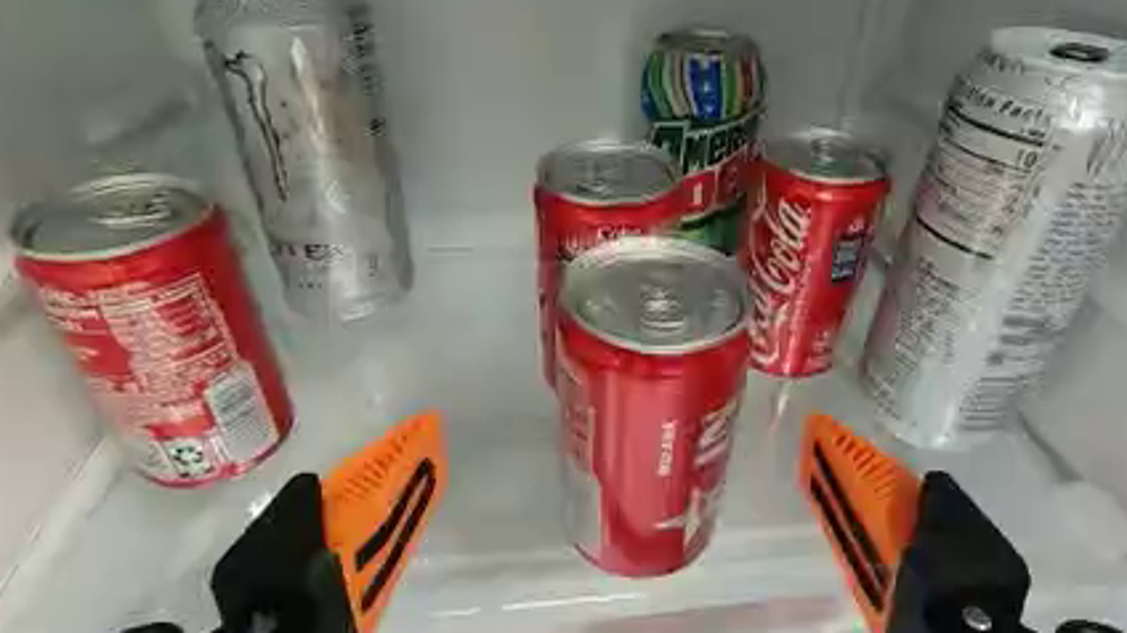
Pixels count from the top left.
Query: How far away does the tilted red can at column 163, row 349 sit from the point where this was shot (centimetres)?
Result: ~20.1cm.
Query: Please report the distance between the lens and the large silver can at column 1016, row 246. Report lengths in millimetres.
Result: ~207mm.
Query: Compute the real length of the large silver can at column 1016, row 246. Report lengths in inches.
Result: ~6.3in.
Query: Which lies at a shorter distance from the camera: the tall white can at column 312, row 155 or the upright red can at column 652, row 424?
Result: The upright red can.
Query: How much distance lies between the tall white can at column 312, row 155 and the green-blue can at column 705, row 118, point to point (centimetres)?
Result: ~18.4cm.
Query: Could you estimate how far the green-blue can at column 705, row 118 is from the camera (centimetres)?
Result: ~32.3cm.
